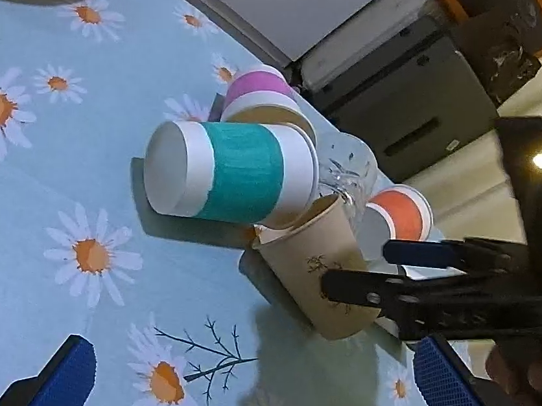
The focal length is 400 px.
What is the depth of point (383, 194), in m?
0.394
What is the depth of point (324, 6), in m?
1.369
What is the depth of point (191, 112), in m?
0.307
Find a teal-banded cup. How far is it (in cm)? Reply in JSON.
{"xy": [242, 173], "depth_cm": 22.2}
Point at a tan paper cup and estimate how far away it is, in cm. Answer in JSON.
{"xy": [321, 243], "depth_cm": 25.0}
